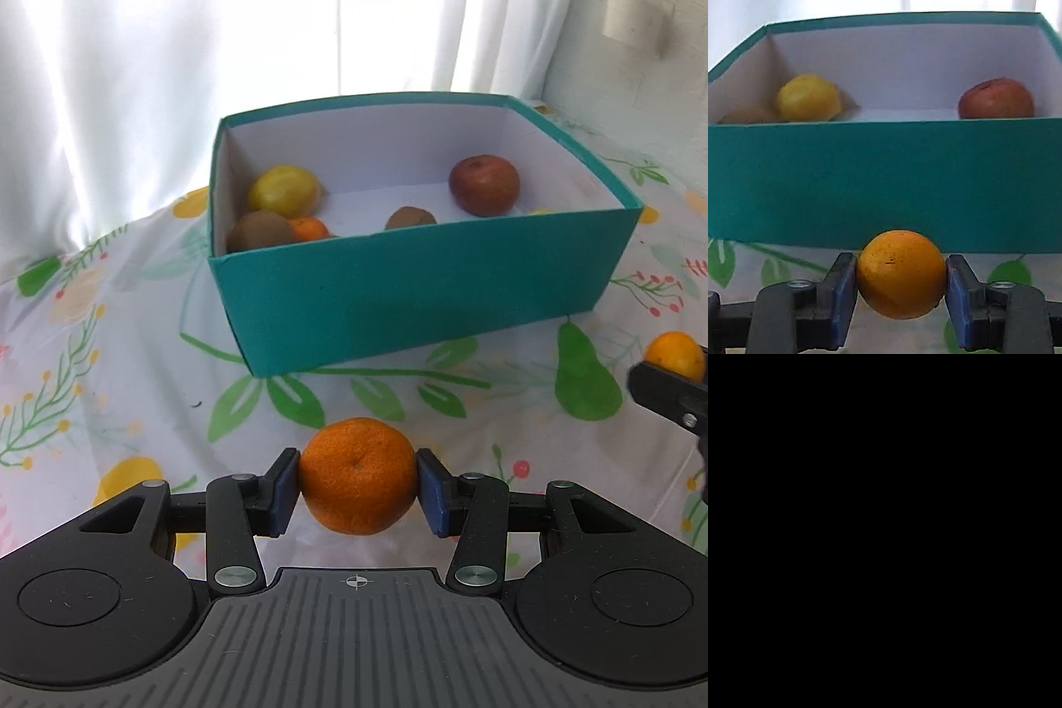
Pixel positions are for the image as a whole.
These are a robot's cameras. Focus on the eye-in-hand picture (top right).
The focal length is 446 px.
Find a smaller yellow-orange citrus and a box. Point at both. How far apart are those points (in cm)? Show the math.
Smaller yellow-orange citrus: at (900, 273), depth ~ 12.1 cm
Box: at (881, 187), depth ~ 27.4 cm
Gap in the image plane ~ 1.8 cm
Depth gap = 27.4 - 12.1 = 15.3 cm
Distance = sqrt(gap in the image plane**2 + depth gap**2) = sqrt(1.8**2 + 15.3**2) = 15.4 cm
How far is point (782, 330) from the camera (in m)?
0.074
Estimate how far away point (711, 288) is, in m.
0.293
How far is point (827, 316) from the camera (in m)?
0.089
